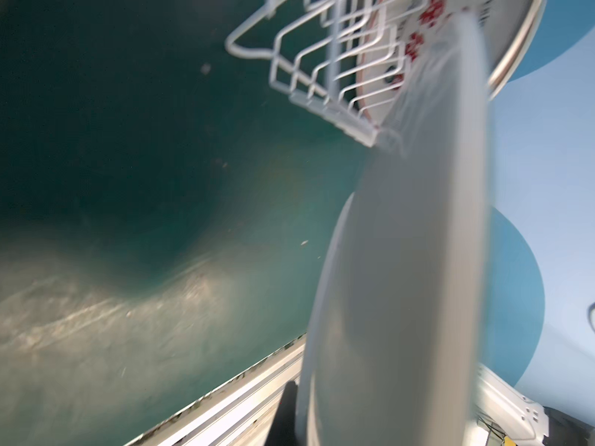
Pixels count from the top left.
In this image, the depth of pixel (559,333) is roughly 54.9 centimetres.
In this image, the depth of pixel (55,383) is roughly 14.5 centimetres.
In this image, the depth of pixel (563,328) is roughly 54.5 centimetres.
In this image, the depth of pixel (547,73) is roughly 55.3 centimetres.
